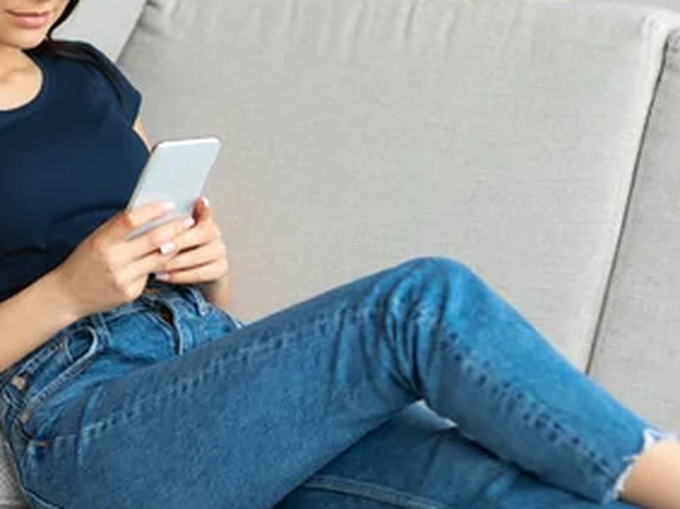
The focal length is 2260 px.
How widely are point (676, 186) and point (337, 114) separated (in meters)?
0.42

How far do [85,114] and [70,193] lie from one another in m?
0.13

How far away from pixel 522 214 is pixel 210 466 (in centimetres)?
55

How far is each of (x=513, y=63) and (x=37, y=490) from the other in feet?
2.48

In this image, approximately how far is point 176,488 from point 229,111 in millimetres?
683

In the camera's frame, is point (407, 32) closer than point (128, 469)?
No

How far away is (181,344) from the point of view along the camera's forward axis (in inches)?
91.7

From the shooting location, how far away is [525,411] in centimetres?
202

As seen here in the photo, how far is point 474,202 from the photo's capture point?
99.0 inches

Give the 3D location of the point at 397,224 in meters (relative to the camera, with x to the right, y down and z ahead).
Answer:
(0.06, -0.03, 2.54)

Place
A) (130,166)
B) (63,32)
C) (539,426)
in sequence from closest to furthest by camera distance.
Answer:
(539,426), (130,166), (63,32)

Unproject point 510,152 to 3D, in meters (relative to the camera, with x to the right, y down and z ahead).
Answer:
(0.19, -0.11, 2.52)

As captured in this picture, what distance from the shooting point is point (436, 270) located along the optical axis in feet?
6.89

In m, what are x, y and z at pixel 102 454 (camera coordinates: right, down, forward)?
(-0.23, 0.19, 2.16)

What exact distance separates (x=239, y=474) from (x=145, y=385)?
13 centimetres

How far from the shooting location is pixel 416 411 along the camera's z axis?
224cm

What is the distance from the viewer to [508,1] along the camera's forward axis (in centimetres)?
264

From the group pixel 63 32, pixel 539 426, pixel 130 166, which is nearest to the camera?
pixel 539 426

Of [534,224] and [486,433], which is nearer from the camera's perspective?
[486,433]

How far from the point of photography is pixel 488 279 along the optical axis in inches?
98.1

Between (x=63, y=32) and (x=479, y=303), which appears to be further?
(x=63, y=32)

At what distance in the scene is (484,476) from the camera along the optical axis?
2085mm

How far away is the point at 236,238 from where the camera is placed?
263cm
